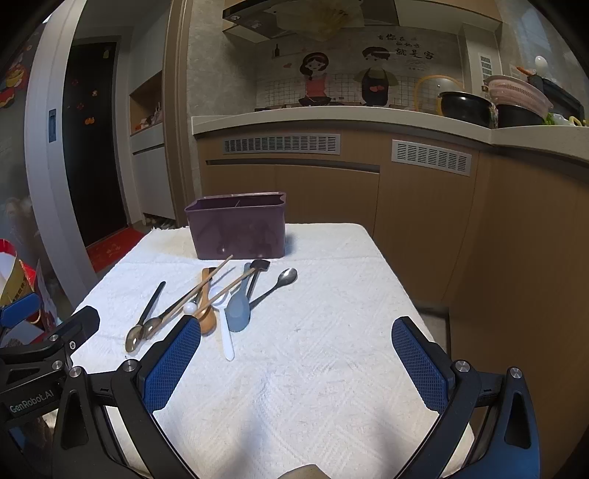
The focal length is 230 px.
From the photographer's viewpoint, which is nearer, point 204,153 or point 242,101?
point 204,153

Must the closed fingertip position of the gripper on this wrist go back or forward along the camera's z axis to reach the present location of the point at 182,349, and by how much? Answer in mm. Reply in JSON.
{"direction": "back", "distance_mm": 44}

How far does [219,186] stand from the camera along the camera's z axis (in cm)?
113.1

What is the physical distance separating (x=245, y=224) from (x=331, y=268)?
0.170 metres

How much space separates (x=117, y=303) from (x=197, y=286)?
0.166 metres

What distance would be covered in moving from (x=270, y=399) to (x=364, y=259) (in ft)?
1.009

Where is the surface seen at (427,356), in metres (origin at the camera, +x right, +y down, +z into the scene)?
(0.051, 0.041, 0.070)

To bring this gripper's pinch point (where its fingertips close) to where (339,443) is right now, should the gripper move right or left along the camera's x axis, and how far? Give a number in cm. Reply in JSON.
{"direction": "right", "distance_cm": 3.8}

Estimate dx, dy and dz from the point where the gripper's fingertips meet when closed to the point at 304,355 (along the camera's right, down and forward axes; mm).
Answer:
(9, 84, 110)

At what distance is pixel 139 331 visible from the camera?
23.9 cm

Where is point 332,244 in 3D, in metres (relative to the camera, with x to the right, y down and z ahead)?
(0.076, -0.012, 0.472)

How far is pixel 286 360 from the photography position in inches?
9.19

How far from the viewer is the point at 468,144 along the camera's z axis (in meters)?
0.539

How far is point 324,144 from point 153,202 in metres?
1.793

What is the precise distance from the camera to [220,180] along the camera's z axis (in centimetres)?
110.6

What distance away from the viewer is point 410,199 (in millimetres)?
731

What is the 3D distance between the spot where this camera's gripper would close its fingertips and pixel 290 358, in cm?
13.7

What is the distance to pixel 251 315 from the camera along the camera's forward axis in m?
0.298

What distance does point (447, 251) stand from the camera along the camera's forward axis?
2.418 feet

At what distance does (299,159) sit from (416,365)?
2.923 feet

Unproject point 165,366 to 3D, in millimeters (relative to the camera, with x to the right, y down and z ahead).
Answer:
(-51, 46, 70)

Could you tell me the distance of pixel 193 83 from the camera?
89.4cm

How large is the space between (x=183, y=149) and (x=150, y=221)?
138.7 centimetres

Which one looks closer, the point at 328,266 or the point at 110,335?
the point at 110,335

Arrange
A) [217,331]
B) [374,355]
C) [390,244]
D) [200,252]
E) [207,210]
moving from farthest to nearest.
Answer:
[390,244] → [200,252] → [207,210] → [217,331] → [374,355]

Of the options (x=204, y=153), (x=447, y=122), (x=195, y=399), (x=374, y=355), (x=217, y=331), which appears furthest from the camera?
(x=204, y=153)

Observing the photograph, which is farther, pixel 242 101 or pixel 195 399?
pixel 242 101
